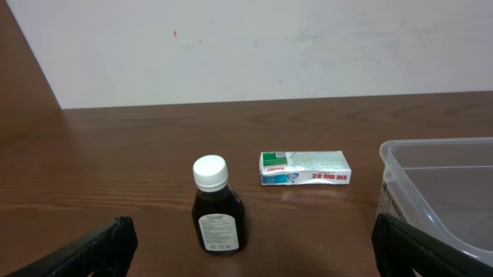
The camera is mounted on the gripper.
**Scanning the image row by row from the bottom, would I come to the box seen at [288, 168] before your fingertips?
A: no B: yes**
A

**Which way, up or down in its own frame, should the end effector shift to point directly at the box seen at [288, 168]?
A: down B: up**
A

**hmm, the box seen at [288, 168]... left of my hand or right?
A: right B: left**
A

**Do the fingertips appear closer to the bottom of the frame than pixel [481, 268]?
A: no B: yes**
A

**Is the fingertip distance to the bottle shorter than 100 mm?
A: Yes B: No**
B

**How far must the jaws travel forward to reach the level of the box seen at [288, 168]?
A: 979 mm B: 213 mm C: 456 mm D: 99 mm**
B

